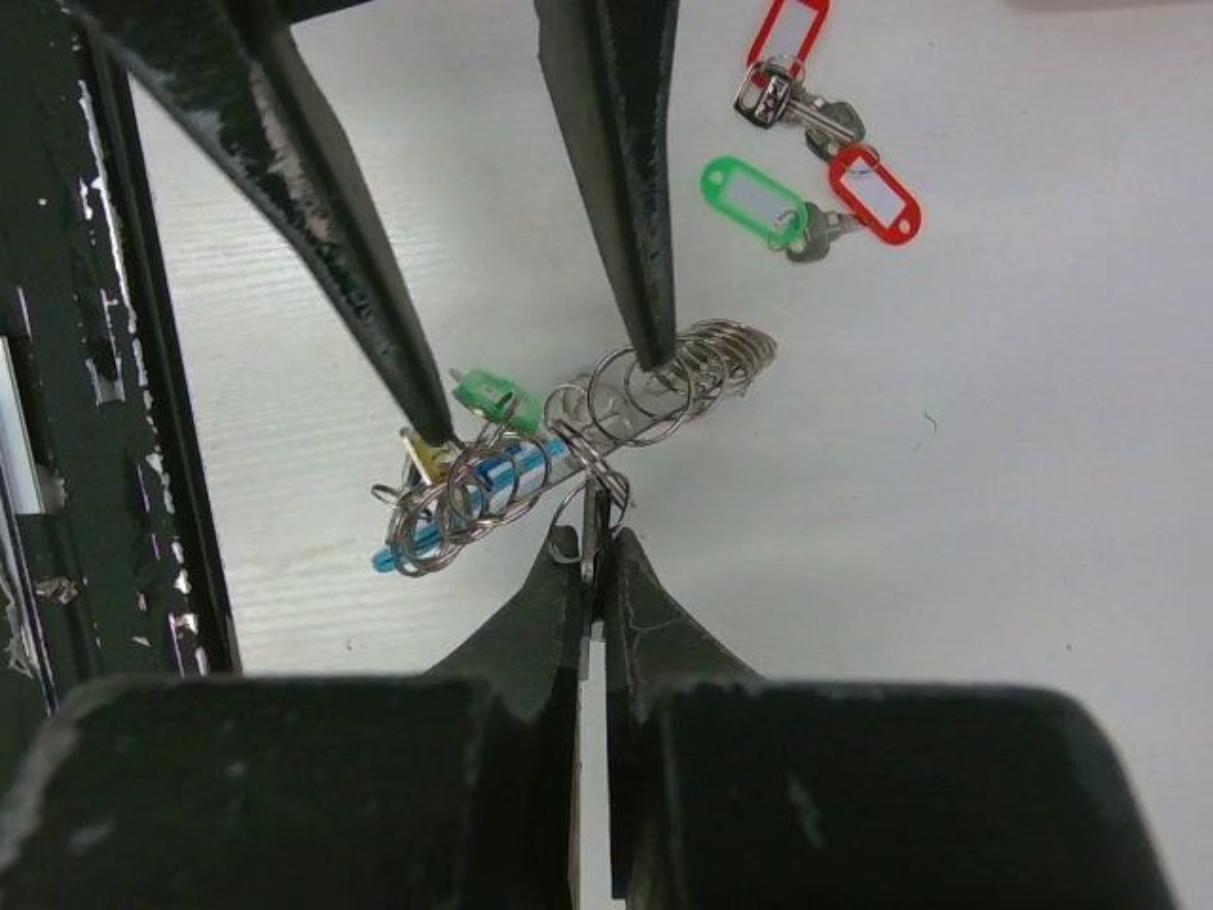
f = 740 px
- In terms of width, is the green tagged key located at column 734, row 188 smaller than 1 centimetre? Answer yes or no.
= No.
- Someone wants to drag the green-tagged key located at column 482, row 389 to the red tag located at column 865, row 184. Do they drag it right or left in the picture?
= right
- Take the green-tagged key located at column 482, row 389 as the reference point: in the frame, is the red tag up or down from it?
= up
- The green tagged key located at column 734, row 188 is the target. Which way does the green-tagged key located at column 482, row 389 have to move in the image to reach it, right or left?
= right
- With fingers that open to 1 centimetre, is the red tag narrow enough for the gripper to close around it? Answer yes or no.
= No.
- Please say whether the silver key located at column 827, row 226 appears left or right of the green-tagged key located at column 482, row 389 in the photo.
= right
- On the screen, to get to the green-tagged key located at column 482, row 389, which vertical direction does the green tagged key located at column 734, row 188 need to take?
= down
